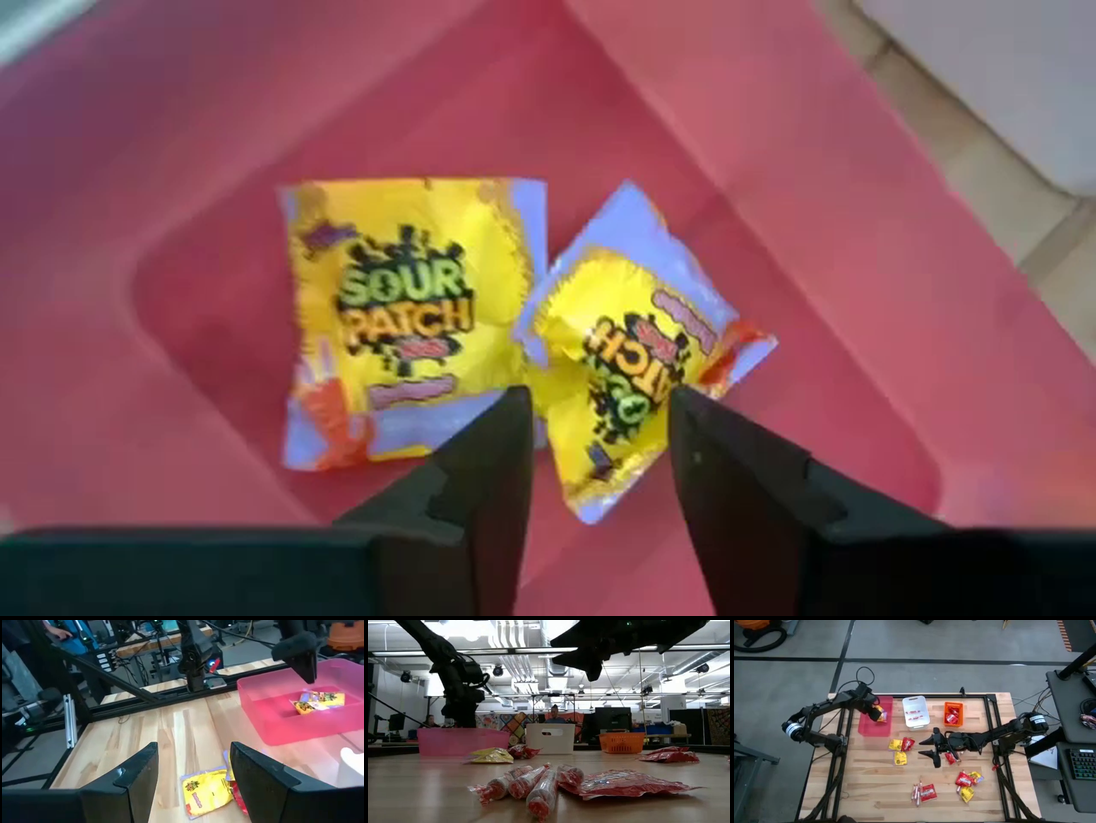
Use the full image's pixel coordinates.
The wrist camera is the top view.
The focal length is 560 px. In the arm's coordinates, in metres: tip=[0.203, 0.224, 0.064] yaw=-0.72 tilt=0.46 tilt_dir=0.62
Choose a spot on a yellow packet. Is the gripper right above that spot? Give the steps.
Yellow packet: at (625, 370)
Where the gripper would land: (569, 397)
Gap right in the image ~ 0.015 m
Gap up in the image ~ 0.008 m
Image right, in the arm's axes = (cos(yaw), sin(yaw)) = (cos(-0.72), sin(-0.72)) = (0.752, -0.659)
Image up, in the arm's axes = (-sin(yaw), cos(yaw)) = (0.659, 0.752)
Move = gap right * image right + gap up * image up = 0.015 * (0.752, -0.659) + 0.008 * (0.659, 0.752) = (0.017, -0.004) m
New position = tip + move = (0.203, 0.224) + (0.017, -0.004) = (0.220, 0.220) m
Distance to move = sqrt(0.017**2 + (-0.004)**2) = 0.017 m
Lined up (within 0.02 m)? 0.017 < 0.02, so yes
